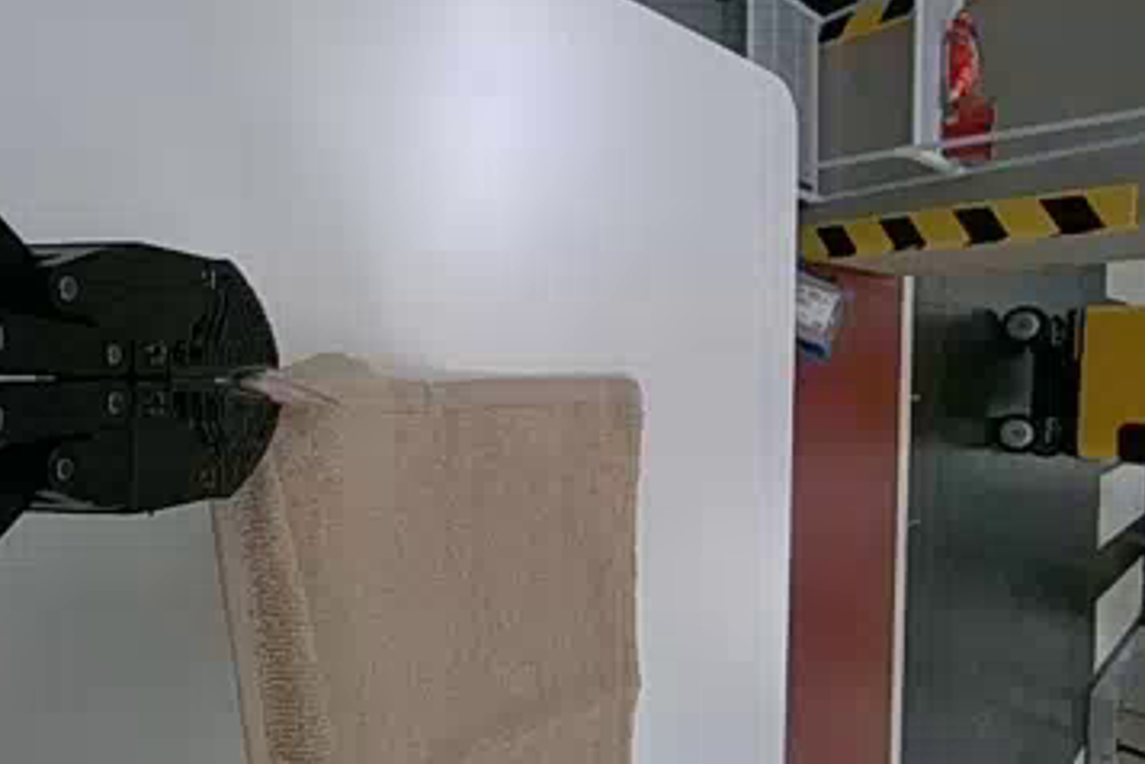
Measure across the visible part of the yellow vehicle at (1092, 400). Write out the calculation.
Physical size: about 68.5 cm
Edge pixels: (1092, 309), (1092, 457)
Size in pixels = 457 - 309 = 148 px
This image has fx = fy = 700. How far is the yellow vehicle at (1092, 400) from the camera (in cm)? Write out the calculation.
Depth = focal length * physical size / size in pixels = 700 * 68.5 / 148 = 324.0 cm
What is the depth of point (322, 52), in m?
0.330
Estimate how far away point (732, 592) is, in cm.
53.7
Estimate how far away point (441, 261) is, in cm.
37.1
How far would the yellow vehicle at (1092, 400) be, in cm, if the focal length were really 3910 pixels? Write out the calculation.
Depth = focal length * physical size / size in pixels = 3910 * 68.5 / 148 = 1809.7 cm
